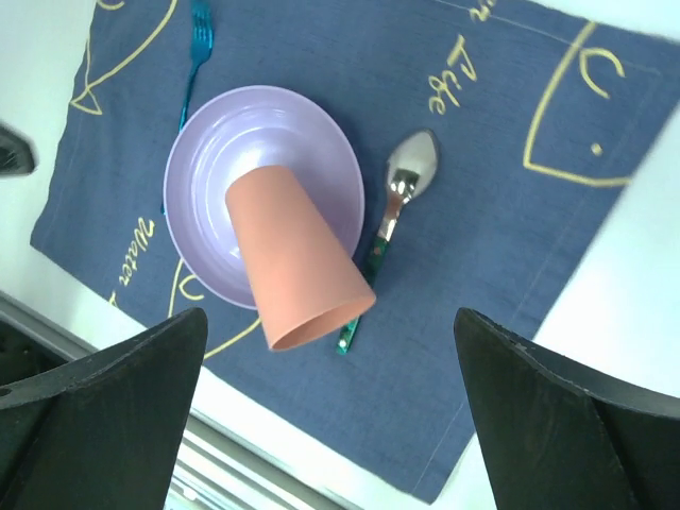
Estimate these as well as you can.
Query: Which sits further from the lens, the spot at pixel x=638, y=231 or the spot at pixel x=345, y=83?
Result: The spot at pixel x=345, y=83
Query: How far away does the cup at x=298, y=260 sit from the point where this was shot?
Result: 0.292 metres
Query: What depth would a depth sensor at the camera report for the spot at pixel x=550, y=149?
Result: 0.315 metres
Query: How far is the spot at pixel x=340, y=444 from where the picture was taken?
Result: 0.399 metres
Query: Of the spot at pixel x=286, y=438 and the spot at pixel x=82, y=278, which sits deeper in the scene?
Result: The spot at pixel x=82, y=278
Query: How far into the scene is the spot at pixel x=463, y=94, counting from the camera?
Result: 0.332 metres
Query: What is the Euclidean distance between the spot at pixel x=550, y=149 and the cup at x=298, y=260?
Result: 0.209 metres
